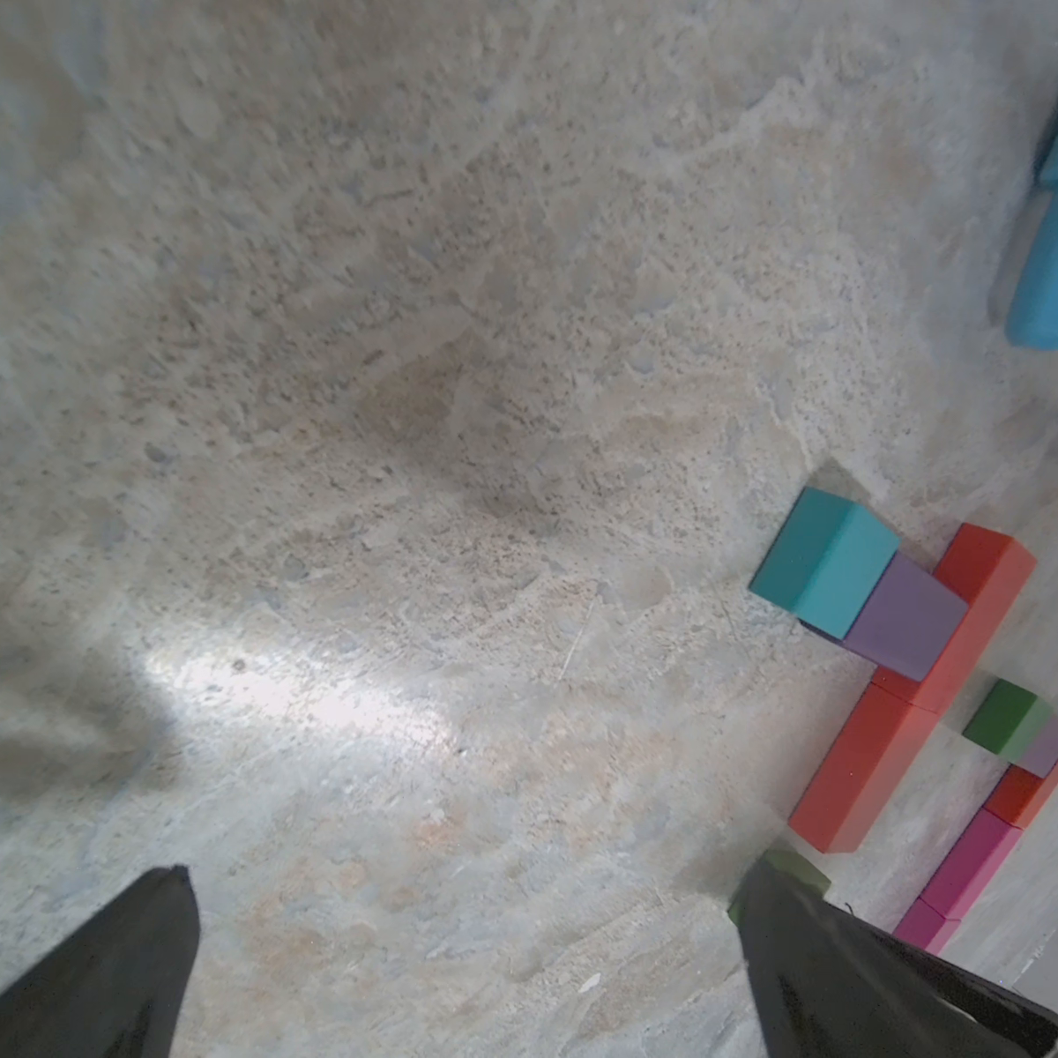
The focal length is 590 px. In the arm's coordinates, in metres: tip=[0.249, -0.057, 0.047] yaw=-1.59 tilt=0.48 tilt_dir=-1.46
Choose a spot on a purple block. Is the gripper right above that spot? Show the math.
Purple block: pixel (907, 622)
Spot straight below the gripper: (392, 742)
Error right in the picture ≈ 0.155 m
Error up in the picture ≈ -0.005 m (as if seen from straight overhead; perspective puts the point's pixel above the landing spot)
Picture right, in the arm's axes = (cos(yaw), sin(yaw)) = (cos(-1.59), sin(-1.59)) = (-0.019, -1.000)
Picture up, in the arm's axes = (-sin(yaw), cos(yaw)) = (1.000, -0.019)
Move = error right × picture right + error up × picture up = 0.155 × (-0.019, -1.000) + (-0.005) × (1.000, -0.019) = (-0.008, -0.155) m
New position = tip + move = (0.249, -0.057) + (-0.008, -0.155) = (0.241, -0.212) m
Distance to move = √((-0.008)² + (-0.155)²) = 0.155 m
Lined up (within 0.02 m)? 0.155 ≥ 0.02, so no
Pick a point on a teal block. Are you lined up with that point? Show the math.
Teal block: pixel (824, 563)
Spot straight below the gripper: (392, 742)
Error right in the picture ≈ 0.110 m
Error up in the picture ≈ 0.022 m
Picture right, in the arm's axes = (cos(yaw), sin(yaw)) = (cos(-1.59), sin(-1.59)) = (-0.019, -1.000)
Picture up, in the arm's axes = (-sin(yaw), cos(yaw)) = (1.000, -0.019)
Move = error right × picture right + error up × picture up = 0.110 × (-0.019, -1.000) + 0.022 × (1.000, -0.019) = (0.020, -0.110) m
New position = tip + move = (0.249, -0.057) + (0.020, -0.110) = (0.269, -0.167) m
Distance to move = √(0.020² + (-0.110)²) = 0.112 m
Lined up (within 0.02 m)? 0.112 ≥ 0.02, so no
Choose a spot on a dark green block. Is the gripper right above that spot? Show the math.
Dark green block: pixel (1013, 714)
Spot straight below the gripper: (392, 742)
Error right in the picture ≈ 0.278 m
Error up in the picture ≈ -0.082 m (as if seen from straight overhead; perspective puts the point's pixel above the landing spot)
Picture right, in the arm's axes = (cos(yaw), sin(yaw)) = (cos(-1.59), sin(-1.59)) = (-0.019, -1.000)
Picture up, in the arm's axes = (-sin(yaw), cos(yaw)) = (1.000, -0.019)
Move = error right × picture right + error up × picture up = 0.278 × (-0.019, -1.000) + (-0.082) × (1.000, -0.019) = (-0.087, -0.276) m
New position = tip + move = (0.249, -0.057) + (-0.087, -0.276) = (0.162, -0.333) m
Distance to move = √((-0.087)² + (-0.276)²) = 0.289 m
Lined up (within 0.02 m)? 0.289 ≥ 0.02, so no
